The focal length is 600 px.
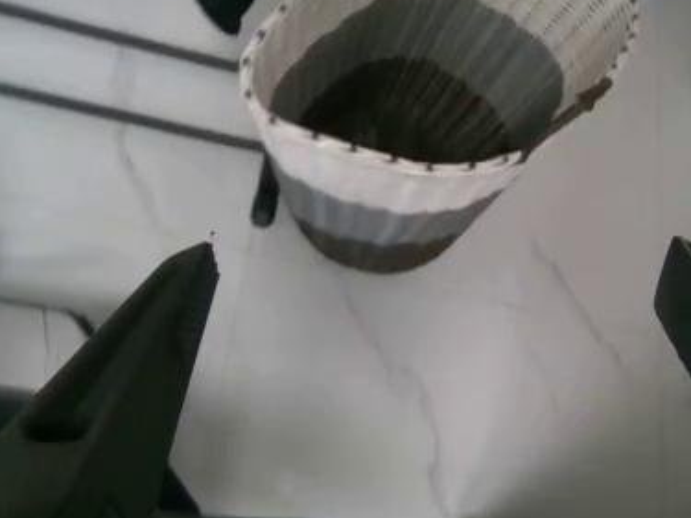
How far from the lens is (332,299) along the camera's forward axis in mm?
1014

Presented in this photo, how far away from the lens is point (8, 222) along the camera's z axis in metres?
0.943

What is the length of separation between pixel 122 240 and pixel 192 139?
0.209 meters

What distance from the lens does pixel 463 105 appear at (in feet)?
3.370

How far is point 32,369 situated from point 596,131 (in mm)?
1103

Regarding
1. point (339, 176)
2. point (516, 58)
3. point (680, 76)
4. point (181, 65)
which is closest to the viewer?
point (339, 176)

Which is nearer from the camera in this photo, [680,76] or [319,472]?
[319,472]

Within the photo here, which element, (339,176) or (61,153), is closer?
(339,176)

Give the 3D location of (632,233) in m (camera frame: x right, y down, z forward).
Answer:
(0.587, -0.053, 1.177)

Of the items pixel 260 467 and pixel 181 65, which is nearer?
pixel 260 467

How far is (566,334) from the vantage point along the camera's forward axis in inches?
42.64

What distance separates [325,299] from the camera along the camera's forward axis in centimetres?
101.2

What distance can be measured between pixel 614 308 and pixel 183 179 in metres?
0.828

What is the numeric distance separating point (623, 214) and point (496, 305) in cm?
36.2

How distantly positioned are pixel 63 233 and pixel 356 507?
0.623 meters

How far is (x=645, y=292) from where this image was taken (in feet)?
3.740

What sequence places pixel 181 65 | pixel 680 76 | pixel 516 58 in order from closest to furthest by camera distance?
pixel 516 58, pixel 181 65, pixel 680 76

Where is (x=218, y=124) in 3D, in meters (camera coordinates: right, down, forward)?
(-0.218, -0.232, 1.060)

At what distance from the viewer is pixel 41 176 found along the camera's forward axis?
97.2 centimetres

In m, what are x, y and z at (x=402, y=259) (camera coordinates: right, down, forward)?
(0.092, 0.000, 0.948)

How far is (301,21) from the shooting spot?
2.303ft

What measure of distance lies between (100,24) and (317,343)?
0.661 meters

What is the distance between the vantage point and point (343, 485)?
0.935 meters
